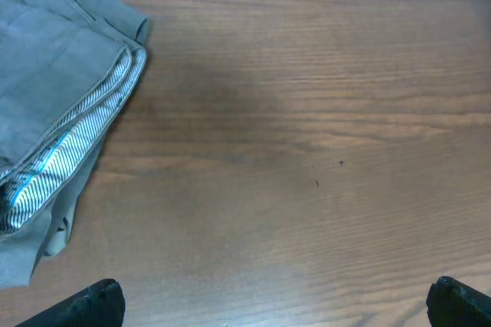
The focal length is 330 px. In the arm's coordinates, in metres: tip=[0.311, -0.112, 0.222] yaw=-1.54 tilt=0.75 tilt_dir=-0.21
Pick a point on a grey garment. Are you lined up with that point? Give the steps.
Grey garment: pixel (45, 50)
Where the gripper would land if lowered vertically: (223, 276)
Error right in the image ≈ -0.158 m
Error up in the image ≈ 0.176 m
Image right, in the arm's axes = (cos(yaw), sin(yaw)) = (cos(-1.54), sin(-1.54)) = (0.031, -1.000)
Image up, in the arm's axes = (-sin(yaw), cos(yaw)) = (1.000, 0.031)
Move = error right × image right + error up × image up = -0.158 × (0.031, -1.000) + 0.176 × (1.000, 0.031) = (0.171, 0.163) m
New position = tip + move = (0.311, -0.112) + (0.171, 0.163) = (0.482, 0.051) m
Length of the move = √(0.171² + 0.163²) = 0.236 m
Lined up (within 0.02 m)? 0.236 ≥ 0.02, so no
